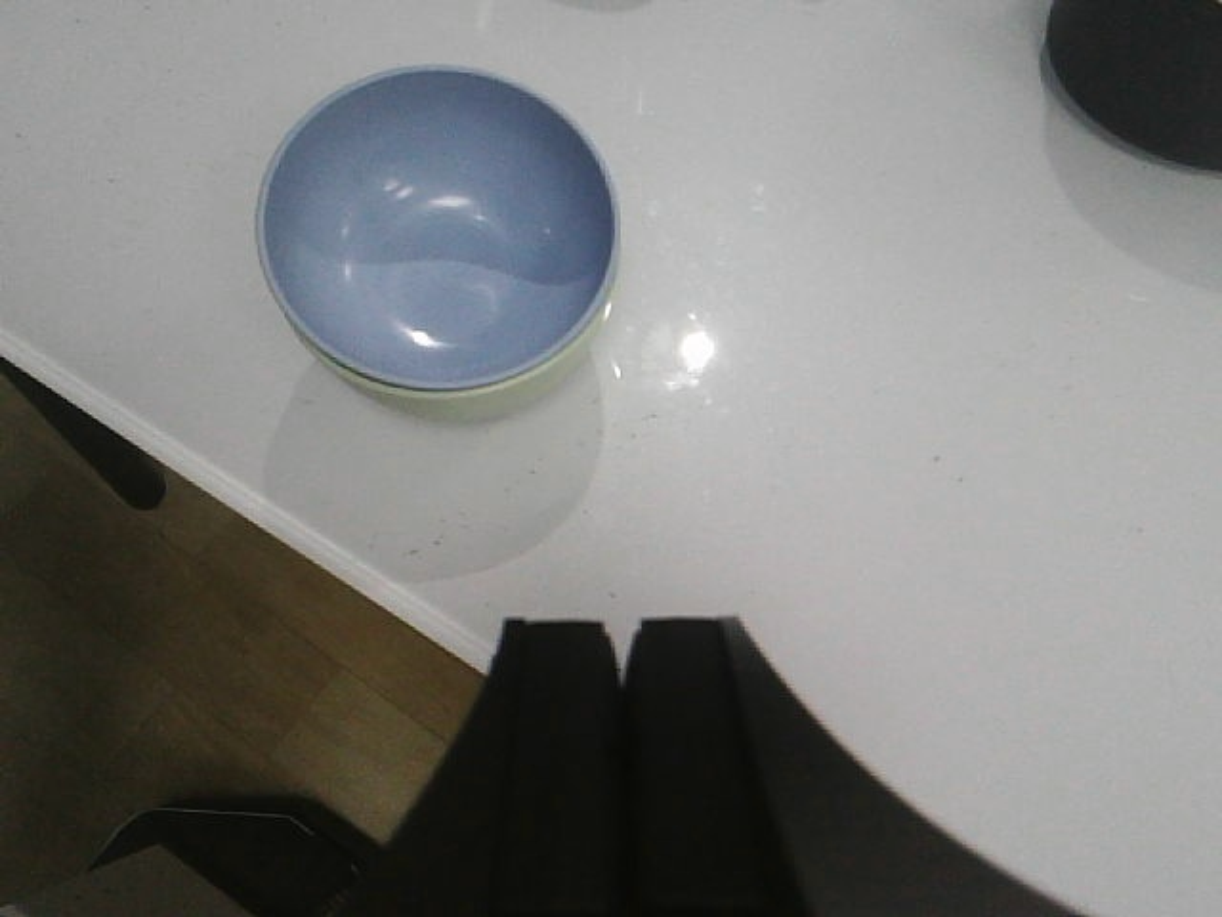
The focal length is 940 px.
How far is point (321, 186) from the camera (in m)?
0.384
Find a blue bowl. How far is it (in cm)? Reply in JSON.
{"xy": [440, 209], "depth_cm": 42.1}
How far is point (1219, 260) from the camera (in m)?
0.440
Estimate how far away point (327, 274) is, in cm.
39.6
